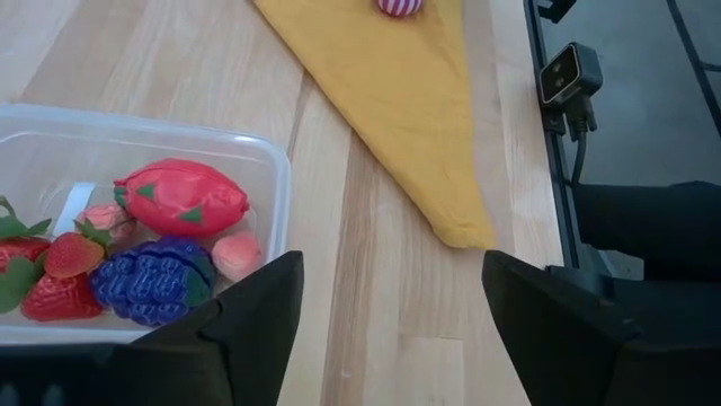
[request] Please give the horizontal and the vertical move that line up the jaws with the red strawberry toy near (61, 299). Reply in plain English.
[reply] Depth aside, aligning with the red strawberry toy near (61, 299) needs a move of 6.6 inches left and 2.1 inches down.
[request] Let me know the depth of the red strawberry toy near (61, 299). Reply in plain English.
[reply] From the viewpoint of this photo, the red strawberry toy near (61, 299) is 7.3 inches away.
